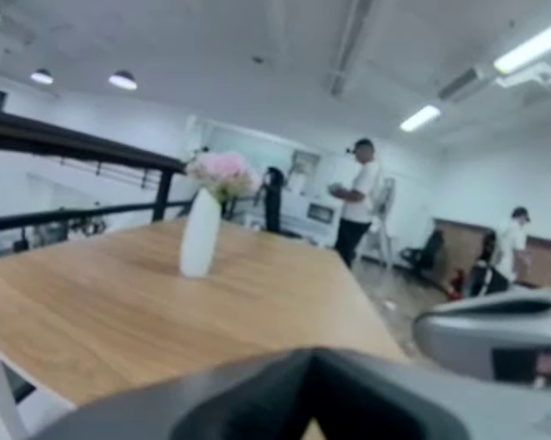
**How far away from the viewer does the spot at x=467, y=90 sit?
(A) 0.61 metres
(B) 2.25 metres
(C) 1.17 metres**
(B)

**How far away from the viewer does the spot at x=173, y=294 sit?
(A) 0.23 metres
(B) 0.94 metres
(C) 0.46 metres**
(C)

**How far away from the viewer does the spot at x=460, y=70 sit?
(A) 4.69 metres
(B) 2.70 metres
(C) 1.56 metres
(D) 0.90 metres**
(B)

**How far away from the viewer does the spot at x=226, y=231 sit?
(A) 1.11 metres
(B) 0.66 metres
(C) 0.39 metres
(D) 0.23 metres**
(A)

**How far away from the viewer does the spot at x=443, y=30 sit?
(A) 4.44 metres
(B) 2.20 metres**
(B)

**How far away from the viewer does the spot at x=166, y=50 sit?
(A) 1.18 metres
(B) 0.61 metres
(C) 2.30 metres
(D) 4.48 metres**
(D)

